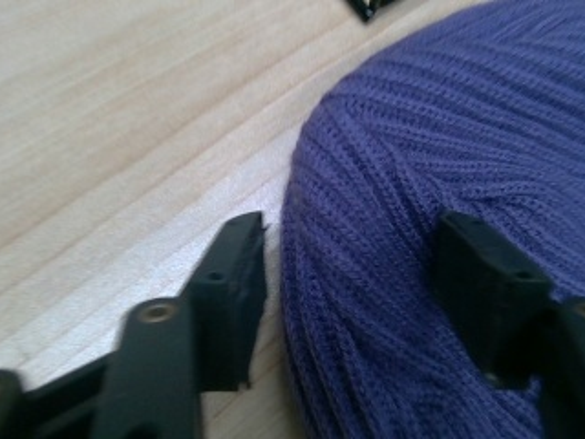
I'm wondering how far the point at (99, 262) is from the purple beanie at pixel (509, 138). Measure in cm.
11.8 cm.

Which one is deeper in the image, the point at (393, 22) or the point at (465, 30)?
The point at (393, 22).

